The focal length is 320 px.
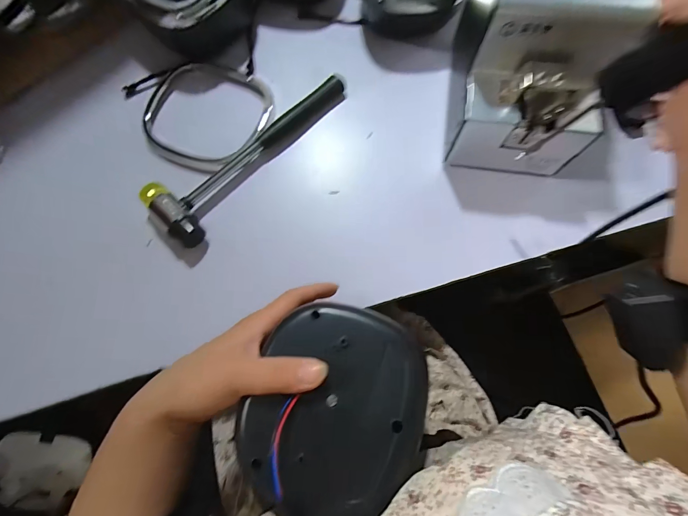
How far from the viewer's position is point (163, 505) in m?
0.229

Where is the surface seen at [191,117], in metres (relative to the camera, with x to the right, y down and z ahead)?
(-0.194, -0.179, 0.410)

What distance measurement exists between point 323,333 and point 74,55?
60.9cm

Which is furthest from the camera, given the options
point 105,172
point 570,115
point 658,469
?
point 105,172

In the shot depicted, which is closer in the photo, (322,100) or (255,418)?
(255,418)

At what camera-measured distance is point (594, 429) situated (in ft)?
0.647

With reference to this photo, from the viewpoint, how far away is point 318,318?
24.7 centimetres

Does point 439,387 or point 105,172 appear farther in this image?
point 105,172

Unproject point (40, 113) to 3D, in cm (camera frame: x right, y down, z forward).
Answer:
(-44.6, -21.2, 47.3)

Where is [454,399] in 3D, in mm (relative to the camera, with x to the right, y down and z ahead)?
(122, 156, 357)

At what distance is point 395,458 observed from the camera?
21.1 centimetres

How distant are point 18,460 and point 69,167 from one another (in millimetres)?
449

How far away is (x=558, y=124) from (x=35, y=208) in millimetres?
713

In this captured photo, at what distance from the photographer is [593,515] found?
0.152 m

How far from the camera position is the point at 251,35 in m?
0.445

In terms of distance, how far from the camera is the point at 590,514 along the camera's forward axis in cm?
15.2

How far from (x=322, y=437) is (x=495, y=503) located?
106 mm

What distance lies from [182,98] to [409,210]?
1.131 ft

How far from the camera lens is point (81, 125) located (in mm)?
542

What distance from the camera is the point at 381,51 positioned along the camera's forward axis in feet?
1.424

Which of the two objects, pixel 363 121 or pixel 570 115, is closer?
pixel 570 115

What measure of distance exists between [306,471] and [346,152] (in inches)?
14.82

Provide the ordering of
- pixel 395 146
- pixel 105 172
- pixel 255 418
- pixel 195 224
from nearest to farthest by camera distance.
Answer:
pixel 255 418 → pixel 195 224 → pixel 395 146 → pixel 105 172
